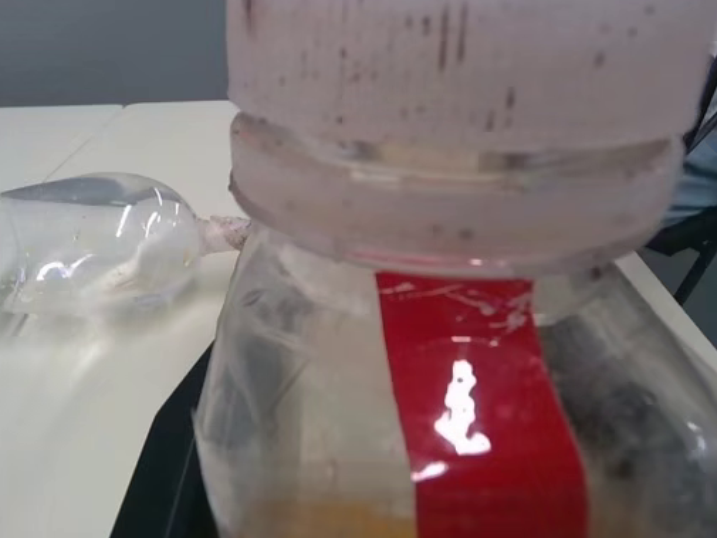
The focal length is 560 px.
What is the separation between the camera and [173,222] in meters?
0.261

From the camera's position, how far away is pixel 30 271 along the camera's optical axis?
0.831ft

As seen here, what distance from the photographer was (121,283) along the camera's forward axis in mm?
258

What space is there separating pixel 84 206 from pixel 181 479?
0.226 metres

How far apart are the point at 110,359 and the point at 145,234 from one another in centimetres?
6.1

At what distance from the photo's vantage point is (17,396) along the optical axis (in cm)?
24.0

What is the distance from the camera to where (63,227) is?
25.3cm

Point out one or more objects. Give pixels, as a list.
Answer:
- wine glass (87, 242)

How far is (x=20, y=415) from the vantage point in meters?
0.233

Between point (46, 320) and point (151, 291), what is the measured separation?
64 millimetres

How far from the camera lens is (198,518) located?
0.061 meters

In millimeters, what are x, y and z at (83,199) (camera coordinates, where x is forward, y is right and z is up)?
(257, -129, 33)

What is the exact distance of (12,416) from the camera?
0.232 meters

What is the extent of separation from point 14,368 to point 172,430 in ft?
0.763

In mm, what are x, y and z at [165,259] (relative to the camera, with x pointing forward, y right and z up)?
(262, -91, 5)
